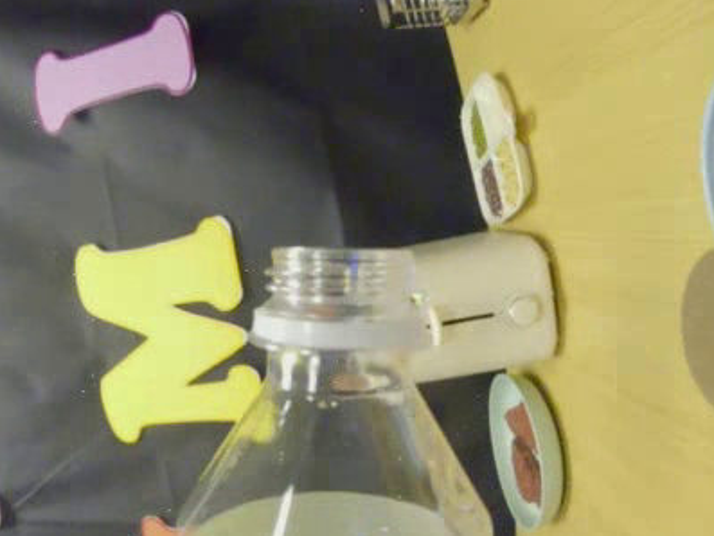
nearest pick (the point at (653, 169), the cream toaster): The point at (653, 169)
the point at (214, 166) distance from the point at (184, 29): 25 cm
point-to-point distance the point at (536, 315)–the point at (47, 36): 86 cm
